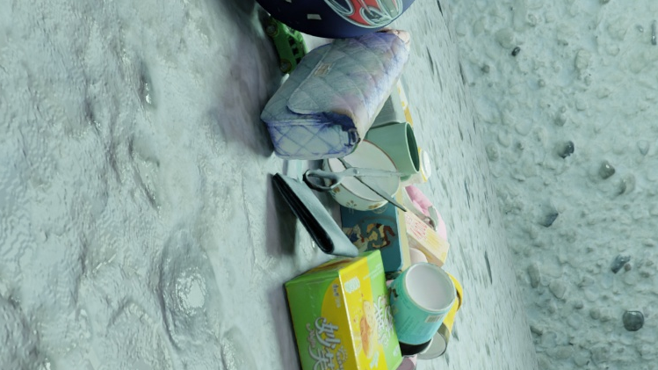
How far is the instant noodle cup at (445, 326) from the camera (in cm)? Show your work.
Edges: (457, 280), (426, 360)
Physical size ≈ 14.2 cm
Size in pixels = √((457 - 426)² + (360 - 280)²) = 86 px
Focal length ≈ 810 px
Depth = focal length × physical size / size in pixels = 810 × 14.2 / 86 = 133.7 cm
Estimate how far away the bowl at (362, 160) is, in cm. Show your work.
Edges: (327, 168), (395, 168)
Physical size ≈ 9.5 cm
Size in pixels = 395 - 327 = 68 px
Depth = focal length × physical size / size in pixels = 810 × 9.5 / 68 = 113.2 cm
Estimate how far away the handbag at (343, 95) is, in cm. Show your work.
Edges: (388, 31), (286, 159)
Physical size ≈ 19.9 cm
Size in pixels = √((388 - 286)² + (159 - 31)²) = 164 px
Depth = focal length × physical size / size in pixels = 810 × 19.9 / 164 = 98.3 cm
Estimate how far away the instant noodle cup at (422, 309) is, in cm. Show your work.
Edges: (421, 262), (421, 353)
Physical size ≈ 12.7 cm
Size in pixels = 353 - 262 = 91 px
Depth = focal length × physical size / size in pixels = 810 × 12.7 / 91 = 113.0 cm
